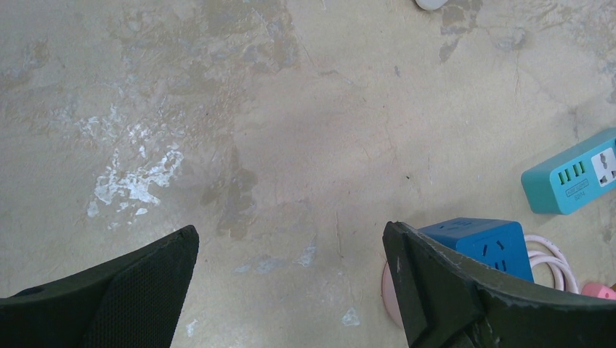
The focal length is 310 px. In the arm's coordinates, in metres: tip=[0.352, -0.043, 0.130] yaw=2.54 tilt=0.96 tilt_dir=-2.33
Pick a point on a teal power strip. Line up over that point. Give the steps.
Teal power strip: at (567, 180)
Going straight down, the gripper lands at: (270, 218)
Offset right in the picture ≈ 0.297 m
Offset up in the picture ≈ 0.037 m
Picture right, in the arm's axes = (cos(yaw), sin(yaw)) = (cos(2.54), sin(2.54)) = (-0.824, 0.566)
Picture up, in the arm's axes = (-sin(yaw), cos(yaw)) = (-0.566, -0.824)
Move = offset right * picture right + offset up * picture up = 0.297 * (-0.824, 0.566) + 0.037 * (-0.566, -0.824) = (-0.266, 0.138) m
Target = tip + move = (0.352, -0.043) + (-0.266, 0.138) = (0.086, 0.095) m
Length of the move = sqrt((-0.266)^2 + 0.138^2) = 0.300 m
Lined up before moving (within 0.02 m)? 0.300 >= 0.02, so no
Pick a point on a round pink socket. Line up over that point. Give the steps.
Round pink socket: at (386, 290)
Going straight down, the gripper lands at: (270, 218)
Offset right in the picture ≈ 0.107 m
Offset up in the picture ≈ -0.066 m
Picture right, in the arm's axes = (cos(yaw), sin(yaw)) = (cos(2.54), sin(2.54)) = (-0.824, 0.566)
Picture up, in the arm's axes = (-sin(yaw), cos(yaw)) = (-0.566, -0.824)
Move = offset right * picture right + offset up * picture up = 0.107 * (-0.824, 0.566) + (-0.066) * (-0.566, -0.824) = (-0.051, 0.115) m
Target = tip + move = (0.352, -0.043) + (-0.051, 0.115) = (0.301, 0.072) m
Length of the move = sqrt((-0.051)^2 + 0.115^2) = 0.126 m
Lined up before moving (within 0.02 m)? 0.126 >= 0.02, so no
